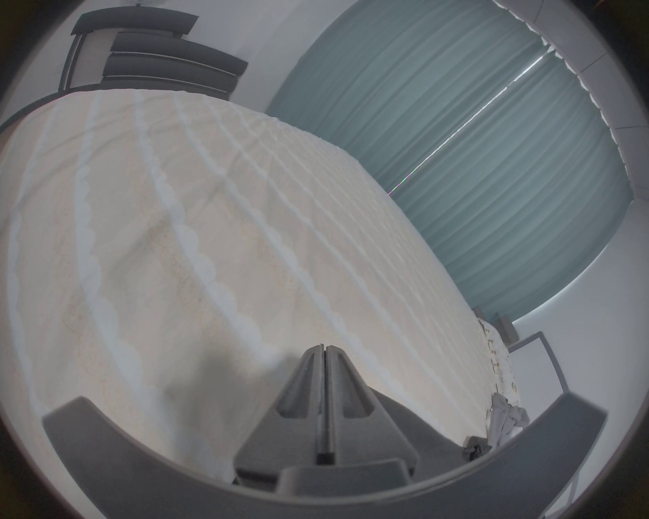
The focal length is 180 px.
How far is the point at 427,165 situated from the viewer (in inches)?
44.29

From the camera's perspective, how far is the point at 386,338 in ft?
0.71

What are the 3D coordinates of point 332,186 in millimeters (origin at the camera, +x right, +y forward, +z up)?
(21, 409, 179)

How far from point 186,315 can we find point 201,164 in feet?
0.61

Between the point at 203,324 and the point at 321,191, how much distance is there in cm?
32.2

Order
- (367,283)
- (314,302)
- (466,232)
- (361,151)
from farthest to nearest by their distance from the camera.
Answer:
(361,151), (466,232), (367,283), (314,302)

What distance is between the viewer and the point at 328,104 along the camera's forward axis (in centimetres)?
128.4

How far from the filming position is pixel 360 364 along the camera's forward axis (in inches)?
6.50

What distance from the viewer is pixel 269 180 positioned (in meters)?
0.25

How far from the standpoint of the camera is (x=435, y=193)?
1173 millimetres

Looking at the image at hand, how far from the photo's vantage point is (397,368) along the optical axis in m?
0.20

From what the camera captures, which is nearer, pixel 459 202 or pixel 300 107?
pixel 459 202

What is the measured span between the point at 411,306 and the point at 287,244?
0.887 feet

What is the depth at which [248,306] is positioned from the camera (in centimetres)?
12.9

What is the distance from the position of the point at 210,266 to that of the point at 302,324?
0.304 feet

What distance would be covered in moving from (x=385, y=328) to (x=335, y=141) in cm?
166.8

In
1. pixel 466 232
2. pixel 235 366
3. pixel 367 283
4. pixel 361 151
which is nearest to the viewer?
pixel 235 366

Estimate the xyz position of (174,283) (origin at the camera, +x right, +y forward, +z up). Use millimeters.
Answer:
(-104, 99, -17)

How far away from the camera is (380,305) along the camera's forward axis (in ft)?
0.82

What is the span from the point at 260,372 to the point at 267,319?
4.1 centimetres

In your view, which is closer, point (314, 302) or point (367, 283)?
point (314, 302)

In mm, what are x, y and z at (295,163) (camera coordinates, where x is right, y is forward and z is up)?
(-62, 354, 213)
